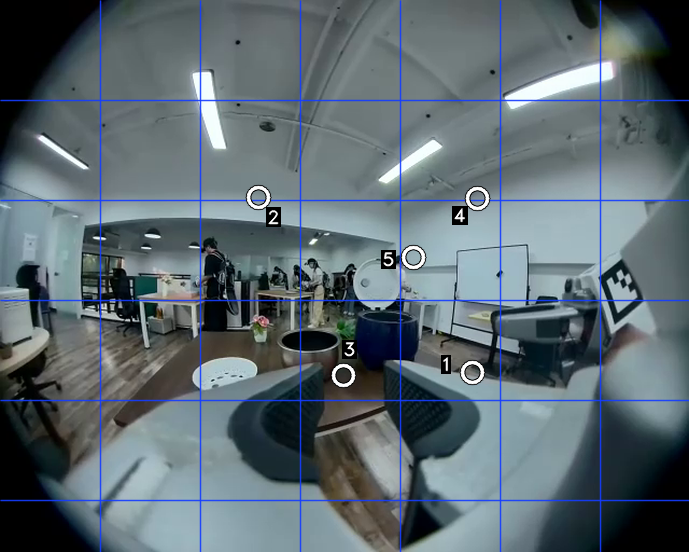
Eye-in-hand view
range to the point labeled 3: 0.56 meters
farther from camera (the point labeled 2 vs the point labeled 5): The point labeled 5
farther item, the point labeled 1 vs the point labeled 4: The point labeled 4
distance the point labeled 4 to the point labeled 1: 2.75 meters
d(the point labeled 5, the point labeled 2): 3.53 meters
